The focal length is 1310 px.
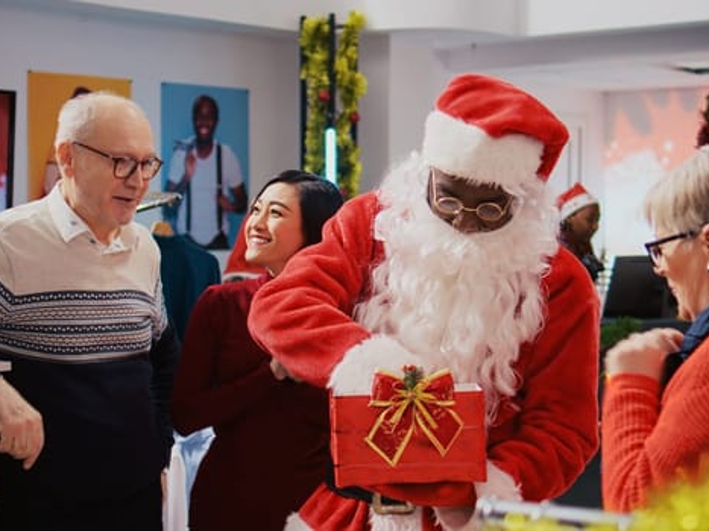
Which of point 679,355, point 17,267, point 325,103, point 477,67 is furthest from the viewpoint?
point 477,67

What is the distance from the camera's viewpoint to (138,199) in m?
2.92

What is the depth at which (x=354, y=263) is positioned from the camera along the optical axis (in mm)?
2407

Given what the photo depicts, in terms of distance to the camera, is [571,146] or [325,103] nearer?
[325,103]

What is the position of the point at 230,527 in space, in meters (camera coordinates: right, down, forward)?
(-0.28, 0.58, 2.92)

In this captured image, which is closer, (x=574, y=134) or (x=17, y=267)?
(x=17, y=267)

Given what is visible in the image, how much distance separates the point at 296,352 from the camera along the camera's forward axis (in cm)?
222

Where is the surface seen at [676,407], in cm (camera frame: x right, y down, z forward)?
(47, 21, 190)

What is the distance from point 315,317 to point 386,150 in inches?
309

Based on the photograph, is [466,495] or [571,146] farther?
[571,146]

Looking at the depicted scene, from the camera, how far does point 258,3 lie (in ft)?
30.9

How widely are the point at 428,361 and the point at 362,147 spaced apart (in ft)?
26.2

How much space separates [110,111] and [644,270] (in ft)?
18.2

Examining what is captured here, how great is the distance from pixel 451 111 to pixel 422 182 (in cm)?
14

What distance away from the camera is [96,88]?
29.9 ft

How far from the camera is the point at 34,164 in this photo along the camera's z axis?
28.7ft

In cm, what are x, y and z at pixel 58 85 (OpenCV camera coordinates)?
(-198, -120, 883)

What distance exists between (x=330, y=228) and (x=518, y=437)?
1.72 feet

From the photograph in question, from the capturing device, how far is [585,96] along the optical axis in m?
15.5

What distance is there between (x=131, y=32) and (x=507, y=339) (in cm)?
746

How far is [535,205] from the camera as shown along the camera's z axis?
7.92 ft

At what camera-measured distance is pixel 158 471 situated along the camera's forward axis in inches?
118

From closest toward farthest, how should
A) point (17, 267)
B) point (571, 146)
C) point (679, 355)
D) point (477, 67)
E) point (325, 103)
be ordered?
point (679, 355), point (17, 267), point (325, 103), point (477, 67), point (571, 146)
